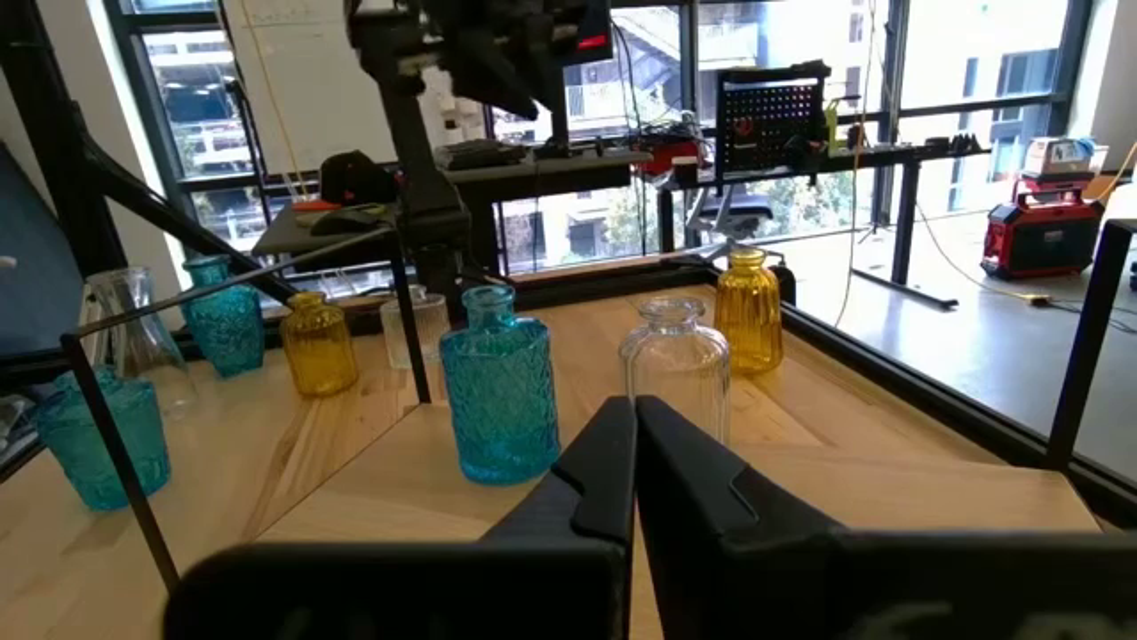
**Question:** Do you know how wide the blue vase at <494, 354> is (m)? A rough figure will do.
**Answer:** Best guess: 0.06m.

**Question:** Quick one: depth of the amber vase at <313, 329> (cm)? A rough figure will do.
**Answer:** Close to 56cm.

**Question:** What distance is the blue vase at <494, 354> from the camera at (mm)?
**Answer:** The depth is 318mm.

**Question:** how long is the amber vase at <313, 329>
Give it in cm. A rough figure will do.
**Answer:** Probably 10cm.

